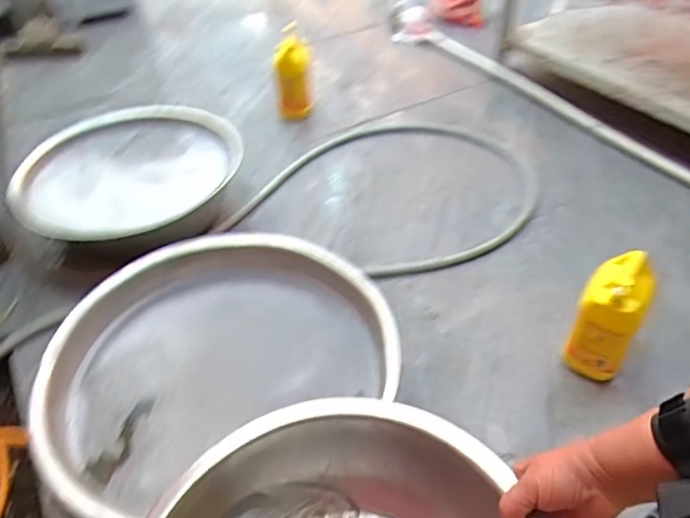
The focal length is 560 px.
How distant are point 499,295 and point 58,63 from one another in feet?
7.219

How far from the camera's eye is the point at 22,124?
2155 millimetres

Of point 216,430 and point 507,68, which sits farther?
point 507,68

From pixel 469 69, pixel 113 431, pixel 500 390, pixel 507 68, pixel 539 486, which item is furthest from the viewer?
pixel 469 69

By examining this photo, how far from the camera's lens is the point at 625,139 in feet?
6.438

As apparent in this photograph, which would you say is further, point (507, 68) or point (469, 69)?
point (469, 69)

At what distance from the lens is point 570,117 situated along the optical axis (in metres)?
2.127

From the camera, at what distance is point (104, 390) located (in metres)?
1.158

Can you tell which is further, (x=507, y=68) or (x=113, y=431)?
(x=507, y=68)

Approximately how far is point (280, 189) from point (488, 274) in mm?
793

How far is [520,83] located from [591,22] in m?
0.330

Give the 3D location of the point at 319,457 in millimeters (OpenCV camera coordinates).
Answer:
(-26, 199, 562)

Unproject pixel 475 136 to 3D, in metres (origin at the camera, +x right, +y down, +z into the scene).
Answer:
(0.491, -0.460, 2.106)

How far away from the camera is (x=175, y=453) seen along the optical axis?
1.159 meters

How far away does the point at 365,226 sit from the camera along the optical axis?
5.925 feet

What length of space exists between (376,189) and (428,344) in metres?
0.681

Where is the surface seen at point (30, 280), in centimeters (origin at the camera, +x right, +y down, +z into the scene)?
(-95.5, 6.5, 170.3)

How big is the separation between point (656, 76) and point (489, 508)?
1.935 m

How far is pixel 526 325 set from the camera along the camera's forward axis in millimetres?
1495

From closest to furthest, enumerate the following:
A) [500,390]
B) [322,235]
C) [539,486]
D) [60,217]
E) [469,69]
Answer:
[539,486] → [500,390] → [60,217] → [322,235] → [469,69]

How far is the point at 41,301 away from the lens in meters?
1.708

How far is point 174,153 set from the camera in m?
1.810

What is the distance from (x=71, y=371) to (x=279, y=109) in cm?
140.6
